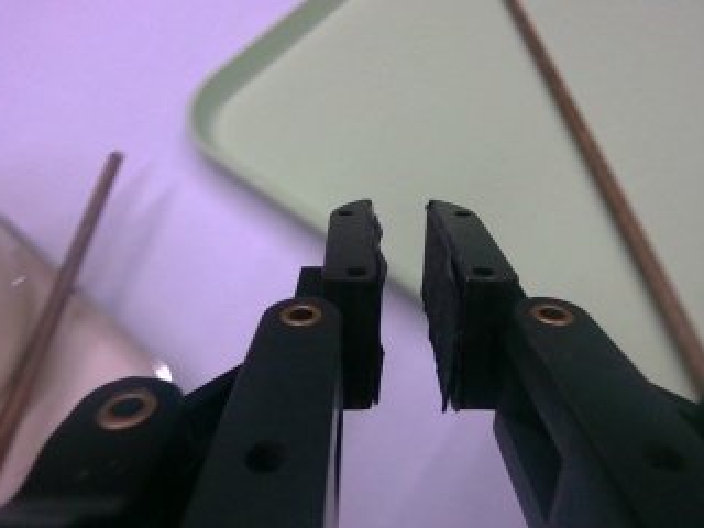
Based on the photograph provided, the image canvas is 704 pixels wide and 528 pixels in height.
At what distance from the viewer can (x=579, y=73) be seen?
0.219 meters

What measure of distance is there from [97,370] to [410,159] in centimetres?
14.6

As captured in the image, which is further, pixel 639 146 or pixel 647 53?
pixel 647 53

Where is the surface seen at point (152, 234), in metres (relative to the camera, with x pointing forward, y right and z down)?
(0.202, -0.083, -0.012)

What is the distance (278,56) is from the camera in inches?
9.67

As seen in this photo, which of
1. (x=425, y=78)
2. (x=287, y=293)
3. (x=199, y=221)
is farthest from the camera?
(x=425, y=78)

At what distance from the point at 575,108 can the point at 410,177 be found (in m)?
0.082

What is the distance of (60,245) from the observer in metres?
0.205

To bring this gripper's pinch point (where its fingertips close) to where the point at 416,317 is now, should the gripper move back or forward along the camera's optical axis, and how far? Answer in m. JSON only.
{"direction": "forward", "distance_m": 0.062}

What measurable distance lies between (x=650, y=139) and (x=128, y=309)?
0.222m

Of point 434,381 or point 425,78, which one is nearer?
point 434,381

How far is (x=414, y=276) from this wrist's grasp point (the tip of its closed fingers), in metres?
0.070

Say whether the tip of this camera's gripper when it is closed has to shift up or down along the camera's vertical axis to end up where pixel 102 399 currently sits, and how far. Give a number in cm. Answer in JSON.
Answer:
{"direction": "down", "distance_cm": 2.2}

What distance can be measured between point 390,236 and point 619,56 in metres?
0.147

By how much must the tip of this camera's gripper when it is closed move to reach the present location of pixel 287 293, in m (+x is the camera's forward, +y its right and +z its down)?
(0.073, -0.033, 0.016)

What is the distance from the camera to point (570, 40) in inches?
9.06

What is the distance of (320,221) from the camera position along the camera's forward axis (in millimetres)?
188

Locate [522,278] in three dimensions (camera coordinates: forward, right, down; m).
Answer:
(0.171, 0.062, 0.005)

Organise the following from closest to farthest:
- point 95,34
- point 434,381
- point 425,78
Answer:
point 434,381 < point 425,78 < point 95,34

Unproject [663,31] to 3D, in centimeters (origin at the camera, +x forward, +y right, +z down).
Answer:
(22.6, 15.2, -11.4)

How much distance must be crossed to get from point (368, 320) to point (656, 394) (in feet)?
0.145

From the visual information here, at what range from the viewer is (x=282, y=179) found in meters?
0.207

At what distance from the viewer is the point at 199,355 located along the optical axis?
0.173 m

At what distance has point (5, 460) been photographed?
161 mm

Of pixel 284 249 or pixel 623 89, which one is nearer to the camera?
pixel 284 249

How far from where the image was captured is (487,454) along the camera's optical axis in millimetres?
145

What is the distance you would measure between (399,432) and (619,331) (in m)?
0.081
